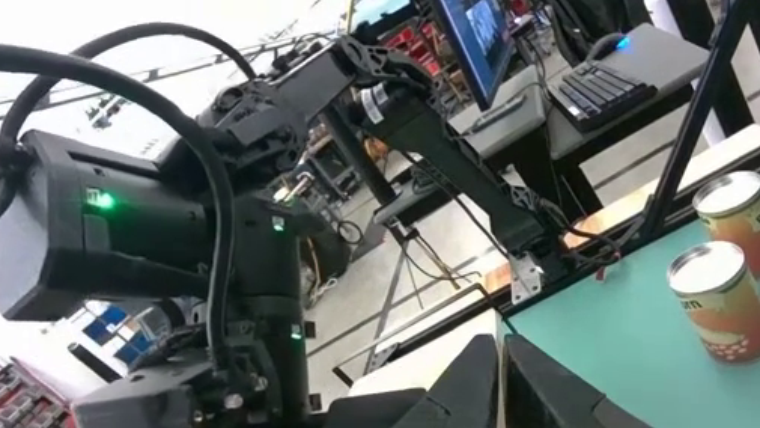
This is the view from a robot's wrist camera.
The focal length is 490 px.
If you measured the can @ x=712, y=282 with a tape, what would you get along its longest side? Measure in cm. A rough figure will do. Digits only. 12
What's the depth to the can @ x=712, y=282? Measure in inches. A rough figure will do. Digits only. 17
